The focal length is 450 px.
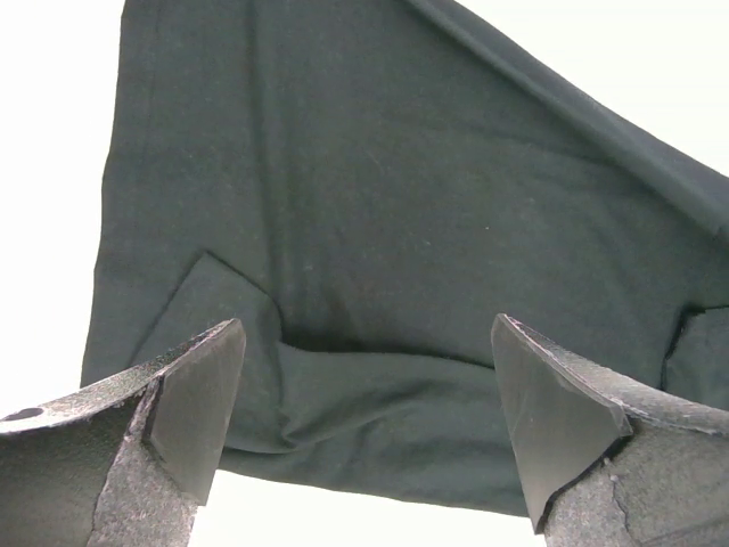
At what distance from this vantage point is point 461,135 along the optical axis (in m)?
0.321

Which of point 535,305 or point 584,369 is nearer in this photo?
point 584,369

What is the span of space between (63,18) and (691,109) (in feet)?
1.490

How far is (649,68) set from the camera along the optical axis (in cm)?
34.5

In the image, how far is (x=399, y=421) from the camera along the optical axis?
339 millimetres

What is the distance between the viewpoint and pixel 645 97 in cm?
34.7

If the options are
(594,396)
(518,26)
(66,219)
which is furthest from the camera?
(518,26)

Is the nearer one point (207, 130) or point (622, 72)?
point (207, 130)

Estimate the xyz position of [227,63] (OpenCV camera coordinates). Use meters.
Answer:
(-0.093, -0.137, 0.286)

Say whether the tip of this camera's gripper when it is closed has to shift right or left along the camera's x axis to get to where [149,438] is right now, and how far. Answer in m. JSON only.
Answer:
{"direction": "left", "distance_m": 0.042}

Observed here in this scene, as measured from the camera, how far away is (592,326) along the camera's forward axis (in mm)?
361

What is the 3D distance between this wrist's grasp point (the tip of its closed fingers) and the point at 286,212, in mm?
176

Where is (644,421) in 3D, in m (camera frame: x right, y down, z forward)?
(0.042, 0.022, 0.068)

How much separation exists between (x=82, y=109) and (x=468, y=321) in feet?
0.969

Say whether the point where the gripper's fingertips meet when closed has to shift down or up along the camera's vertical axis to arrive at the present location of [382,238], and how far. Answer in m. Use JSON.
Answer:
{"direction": "up", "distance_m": 0.045}

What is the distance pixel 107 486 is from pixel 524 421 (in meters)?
0.097

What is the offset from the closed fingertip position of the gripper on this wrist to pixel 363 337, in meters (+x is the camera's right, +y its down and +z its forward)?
(-0.003, 0.027, 0.175)

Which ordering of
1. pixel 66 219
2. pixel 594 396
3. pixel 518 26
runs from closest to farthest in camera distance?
pixel 594 396
pixel 66 219
pixel 518 26

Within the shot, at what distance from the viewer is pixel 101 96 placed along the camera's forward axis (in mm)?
274

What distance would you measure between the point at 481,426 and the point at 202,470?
0.282m

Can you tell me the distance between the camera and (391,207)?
31.8 cm

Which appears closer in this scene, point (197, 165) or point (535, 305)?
point (197, 165)

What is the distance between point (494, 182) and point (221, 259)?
0.203 metres

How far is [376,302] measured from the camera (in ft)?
1.063

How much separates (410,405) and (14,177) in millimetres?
302

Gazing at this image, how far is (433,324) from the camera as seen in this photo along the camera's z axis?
0.334 m

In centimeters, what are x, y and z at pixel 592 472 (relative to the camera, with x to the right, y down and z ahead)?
(4.2, 3.7, 8.3)
